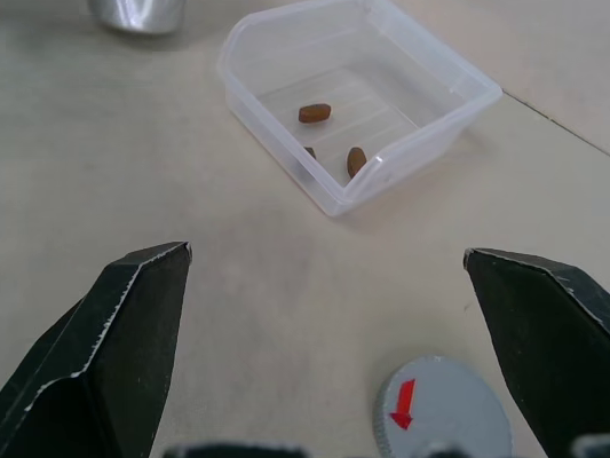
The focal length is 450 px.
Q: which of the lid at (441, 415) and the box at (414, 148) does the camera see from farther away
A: the box
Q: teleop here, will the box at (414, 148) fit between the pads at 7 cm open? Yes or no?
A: no
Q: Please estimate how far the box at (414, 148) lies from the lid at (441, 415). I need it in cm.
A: about 10.9 cm
